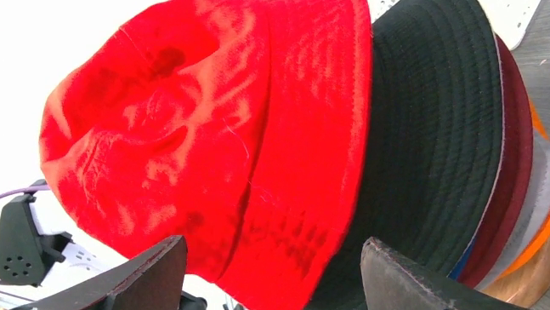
the wooden stand at pixel (522,287) left/right from fingers - Right: 173 millimetres
the bright red hat at pixel (204,134) lateral side - Left
